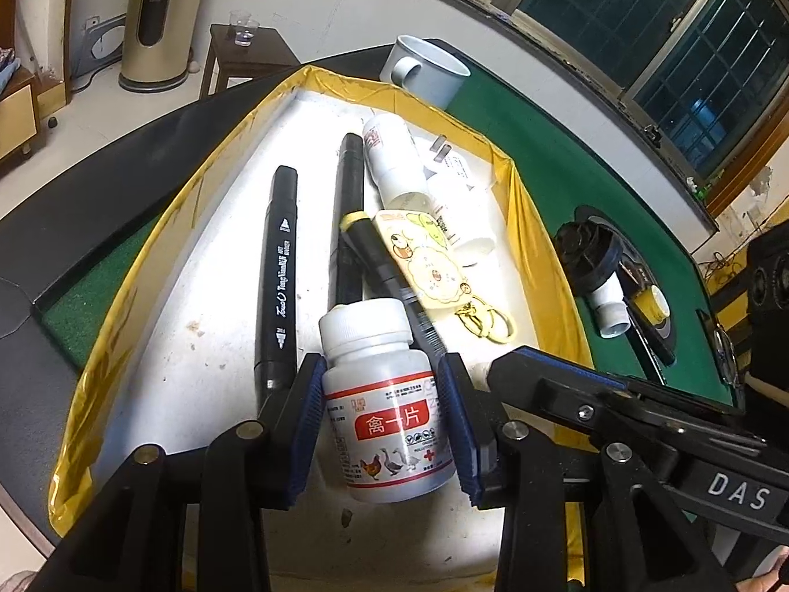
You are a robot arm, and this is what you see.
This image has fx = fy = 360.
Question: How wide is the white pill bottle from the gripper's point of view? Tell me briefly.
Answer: Close to 1.3 inches.

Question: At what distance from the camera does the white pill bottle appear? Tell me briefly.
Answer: It's roughly 3.7 inches from the lens.

